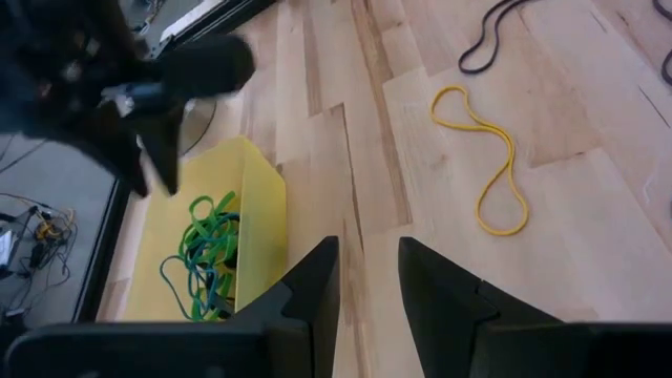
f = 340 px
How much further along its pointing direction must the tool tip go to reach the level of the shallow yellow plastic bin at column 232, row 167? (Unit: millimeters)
227 millimeters
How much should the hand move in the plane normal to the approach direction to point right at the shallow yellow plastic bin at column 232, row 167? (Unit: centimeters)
left by 11.6 centimeters, down by 3.6 centimeters
